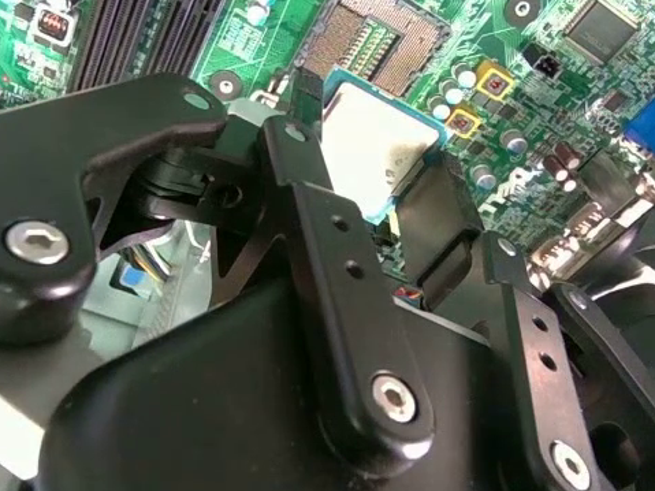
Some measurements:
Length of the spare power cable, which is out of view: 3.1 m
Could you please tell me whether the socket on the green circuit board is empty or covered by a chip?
The socket looks empty, with no chip seated in it.
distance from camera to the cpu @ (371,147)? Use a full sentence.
The distance from the camera to the cpu @ (371,147) comes out to 15.3 centimetres.
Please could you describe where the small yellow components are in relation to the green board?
The small yellow components are mounted on the green board.
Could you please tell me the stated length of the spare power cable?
3.1 m
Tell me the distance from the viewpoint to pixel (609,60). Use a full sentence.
The camera depth at pixel (609,60) is 19.3 centimetres.
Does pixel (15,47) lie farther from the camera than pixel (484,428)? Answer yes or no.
Yes
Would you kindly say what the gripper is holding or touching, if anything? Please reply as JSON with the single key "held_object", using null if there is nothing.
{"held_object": "computer chip"}
